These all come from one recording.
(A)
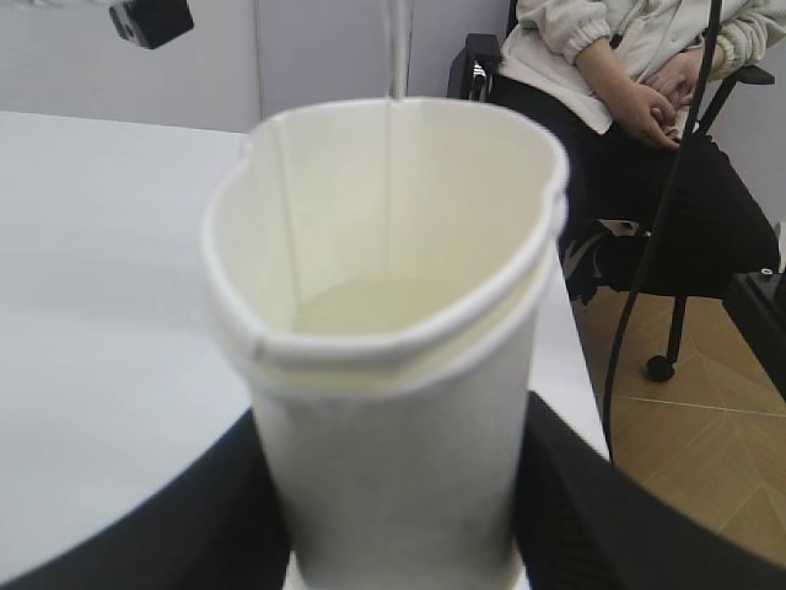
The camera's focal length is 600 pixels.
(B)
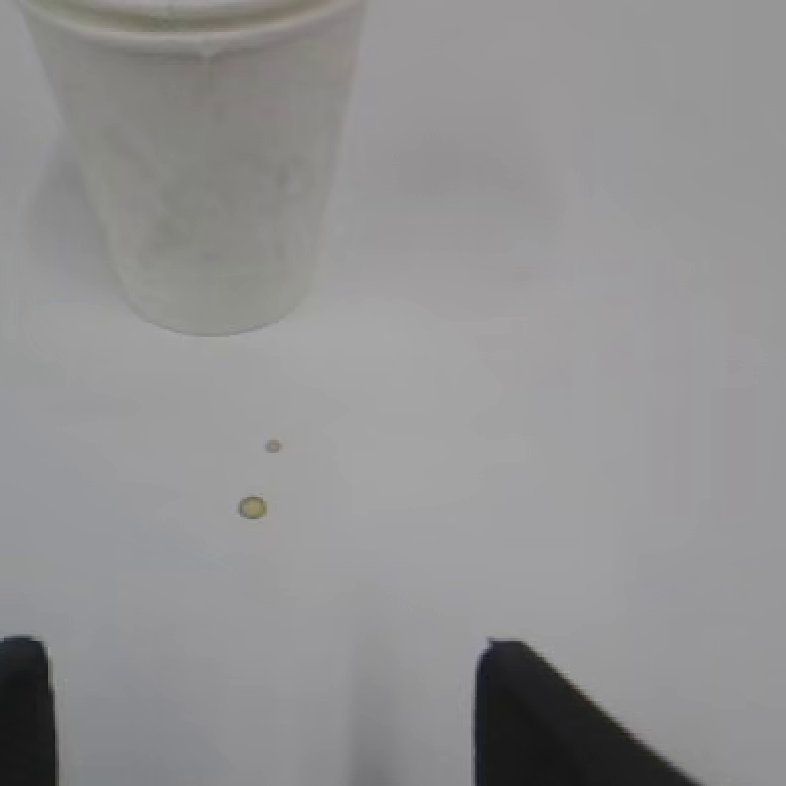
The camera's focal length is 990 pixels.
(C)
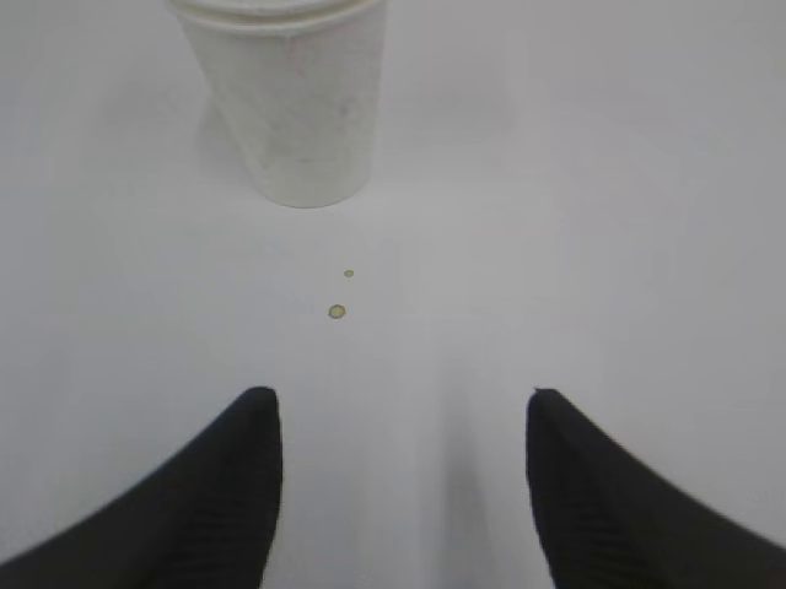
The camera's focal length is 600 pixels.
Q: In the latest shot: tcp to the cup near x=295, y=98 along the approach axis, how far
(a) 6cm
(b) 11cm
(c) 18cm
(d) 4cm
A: b
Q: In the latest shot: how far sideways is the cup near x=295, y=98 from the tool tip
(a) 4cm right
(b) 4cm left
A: b
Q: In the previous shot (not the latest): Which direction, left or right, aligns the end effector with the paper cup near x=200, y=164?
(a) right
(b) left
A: b
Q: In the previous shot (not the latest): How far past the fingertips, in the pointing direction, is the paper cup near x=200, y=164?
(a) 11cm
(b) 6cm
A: a
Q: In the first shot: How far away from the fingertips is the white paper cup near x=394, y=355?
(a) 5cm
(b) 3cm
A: a
